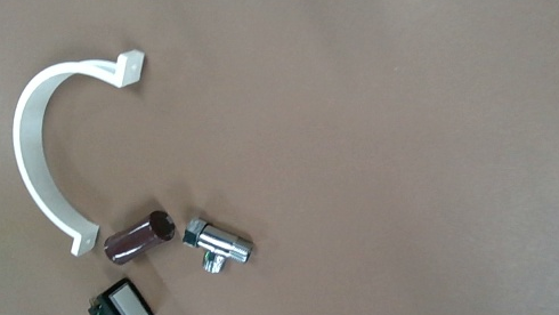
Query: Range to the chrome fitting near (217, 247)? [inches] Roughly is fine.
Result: approx. 15in
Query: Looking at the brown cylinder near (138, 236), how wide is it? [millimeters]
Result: approx. 25mm
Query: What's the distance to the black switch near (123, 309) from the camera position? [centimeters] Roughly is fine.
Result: approx. 42cm
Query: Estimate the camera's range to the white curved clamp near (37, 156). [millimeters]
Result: approx. 408mm
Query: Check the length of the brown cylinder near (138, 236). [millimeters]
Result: approx. 66mm
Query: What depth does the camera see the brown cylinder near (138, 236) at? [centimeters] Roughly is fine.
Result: approx. 39cm
